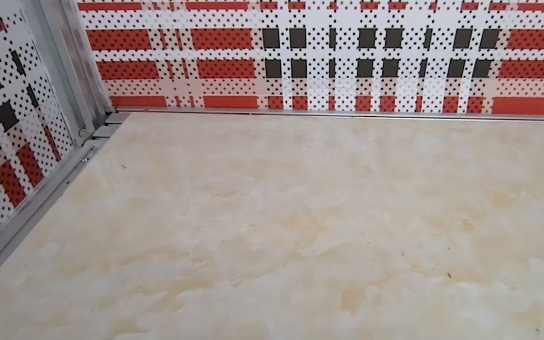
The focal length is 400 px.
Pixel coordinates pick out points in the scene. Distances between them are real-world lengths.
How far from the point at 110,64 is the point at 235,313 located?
1.186ft

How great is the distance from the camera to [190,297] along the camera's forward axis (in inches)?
10.54

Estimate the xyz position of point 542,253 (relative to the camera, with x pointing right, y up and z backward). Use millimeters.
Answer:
(199, -57, -265)

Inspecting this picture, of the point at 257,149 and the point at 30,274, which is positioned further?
the point at 257,149

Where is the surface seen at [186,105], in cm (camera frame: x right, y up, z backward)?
(-10.4, 7.5, -52.7)

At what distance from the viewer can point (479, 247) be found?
0.275 metres

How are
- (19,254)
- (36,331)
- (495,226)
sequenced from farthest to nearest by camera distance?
(19,254)
(495,226)
(36,331)

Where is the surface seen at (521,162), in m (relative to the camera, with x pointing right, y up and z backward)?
(0.240, 0.007, -0.352)

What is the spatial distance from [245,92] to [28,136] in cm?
23.5

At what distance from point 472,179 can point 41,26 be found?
45.7 centimetres

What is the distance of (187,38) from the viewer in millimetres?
478

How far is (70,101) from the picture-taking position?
49.7cm

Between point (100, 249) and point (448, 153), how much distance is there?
12.37 inches

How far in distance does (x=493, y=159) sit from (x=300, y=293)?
0.775ft

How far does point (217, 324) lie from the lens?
24.7cm

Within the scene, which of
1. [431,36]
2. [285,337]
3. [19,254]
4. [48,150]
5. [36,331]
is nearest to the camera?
[285,337]

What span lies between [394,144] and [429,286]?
0.565ft

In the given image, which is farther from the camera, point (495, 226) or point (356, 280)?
point (495, 226)

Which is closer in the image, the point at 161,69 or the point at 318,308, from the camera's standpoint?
the point at 318,308

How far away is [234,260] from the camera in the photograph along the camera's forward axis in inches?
11.39

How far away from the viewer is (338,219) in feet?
1.032

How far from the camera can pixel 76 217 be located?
0.343m

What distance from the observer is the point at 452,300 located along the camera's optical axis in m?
0.242
